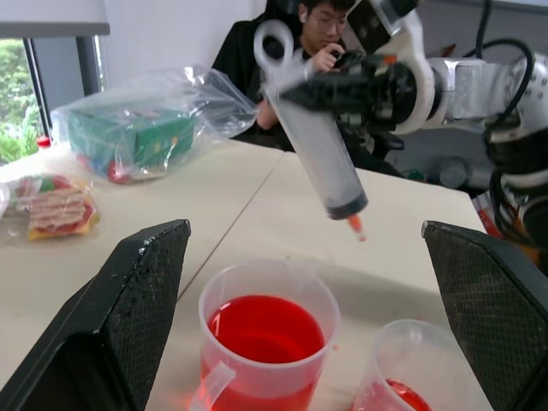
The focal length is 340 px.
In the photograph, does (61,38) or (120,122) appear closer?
(120,122)

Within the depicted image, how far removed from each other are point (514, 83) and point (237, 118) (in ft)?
1.701

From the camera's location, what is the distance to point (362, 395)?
0.238 metres

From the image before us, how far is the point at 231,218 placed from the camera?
49.6cm

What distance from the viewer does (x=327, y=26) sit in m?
0.983

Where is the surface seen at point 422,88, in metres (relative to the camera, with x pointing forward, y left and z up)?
(0.254, -0.113, 0.091)

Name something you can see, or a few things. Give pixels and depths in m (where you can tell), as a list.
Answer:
- seated person (294,51)
- syringe (321,163): 0.276 m

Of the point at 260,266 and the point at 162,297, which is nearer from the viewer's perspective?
the point at 162,297

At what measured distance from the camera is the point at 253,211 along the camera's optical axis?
0.520 meters

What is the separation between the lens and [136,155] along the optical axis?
524mm

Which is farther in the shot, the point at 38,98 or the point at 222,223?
the point at 38,98

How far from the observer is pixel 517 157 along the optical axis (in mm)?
309

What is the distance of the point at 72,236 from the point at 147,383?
405mm

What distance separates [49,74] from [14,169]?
54.0 centimetres

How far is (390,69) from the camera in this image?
0.252m

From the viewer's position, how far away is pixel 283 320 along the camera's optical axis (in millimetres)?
270

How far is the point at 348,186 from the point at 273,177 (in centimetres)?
35.5

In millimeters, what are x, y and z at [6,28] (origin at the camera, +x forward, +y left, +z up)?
(705, 568, 381)
